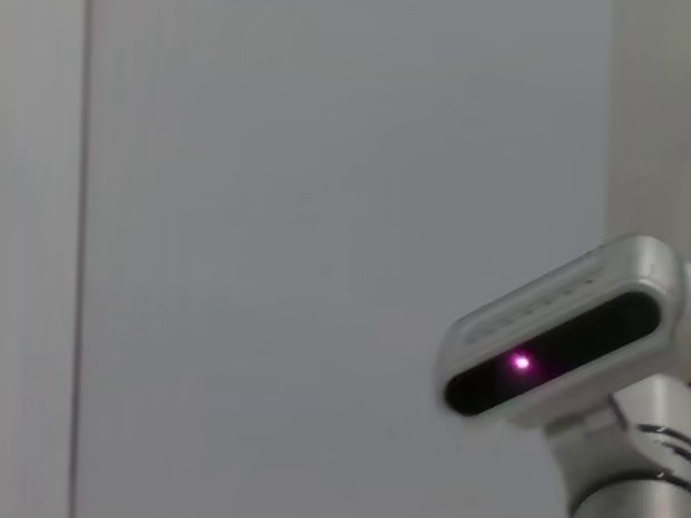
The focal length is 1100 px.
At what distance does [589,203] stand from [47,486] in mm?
413

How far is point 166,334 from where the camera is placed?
755 mm

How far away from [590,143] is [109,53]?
339mm

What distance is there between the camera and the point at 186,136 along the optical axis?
2.488ft

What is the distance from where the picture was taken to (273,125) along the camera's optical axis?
76.0 centimetres

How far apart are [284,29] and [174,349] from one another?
23.5cm

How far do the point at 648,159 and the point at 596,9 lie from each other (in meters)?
1.068

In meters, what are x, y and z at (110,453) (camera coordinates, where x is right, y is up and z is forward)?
(-0.161, -0.134, 0.752)

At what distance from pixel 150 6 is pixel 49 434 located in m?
0.300

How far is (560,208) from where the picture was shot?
764 mm

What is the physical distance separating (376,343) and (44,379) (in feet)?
0.733

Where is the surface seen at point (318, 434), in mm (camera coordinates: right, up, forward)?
(-19, -121, 757)

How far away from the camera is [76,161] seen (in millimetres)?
748

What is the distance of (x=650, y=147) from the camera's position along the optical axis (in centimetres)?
179.2

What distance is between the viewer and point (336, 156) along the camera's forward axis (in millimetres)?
761

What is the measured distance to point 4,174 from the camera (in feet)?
2.170

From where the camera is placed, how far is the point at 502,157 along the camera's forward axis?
0.764m

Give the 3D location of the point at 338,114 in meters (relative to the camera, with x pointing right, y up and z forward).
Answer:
(-0.005, 0.100, 0.762)
